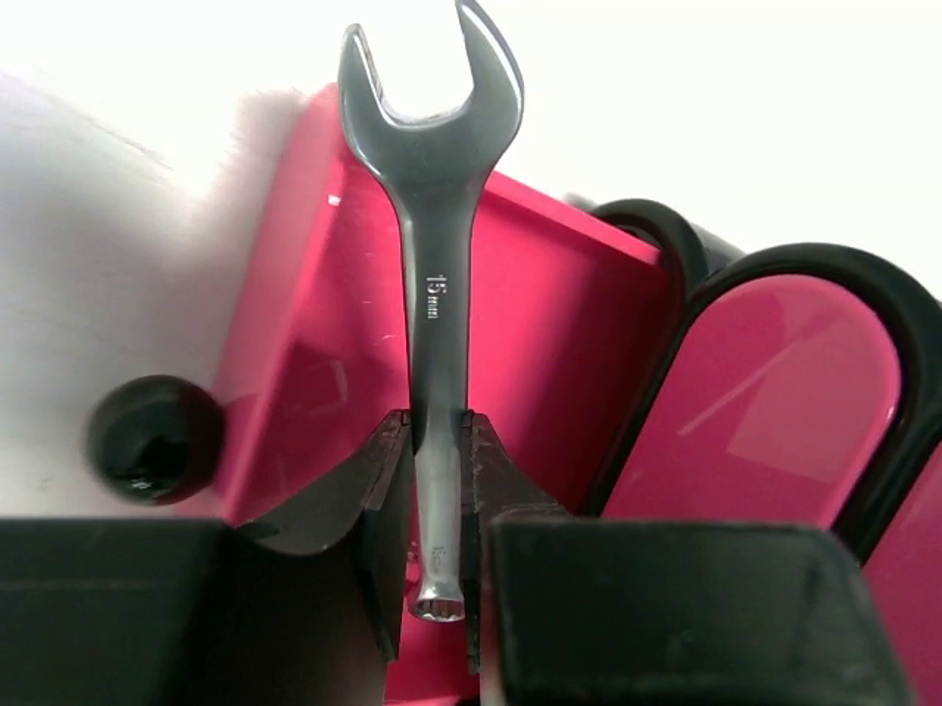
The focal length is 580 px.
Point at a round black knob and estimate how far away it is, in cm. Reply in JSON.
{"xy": [155, 433], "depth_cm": 12.5}
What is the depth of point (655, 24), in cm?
19.0
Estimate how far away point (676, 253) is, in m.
0.162
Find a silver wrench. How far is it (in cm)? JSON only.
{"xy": [433, 162], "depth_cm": 10.2}
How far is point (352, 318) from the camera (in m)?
0.167
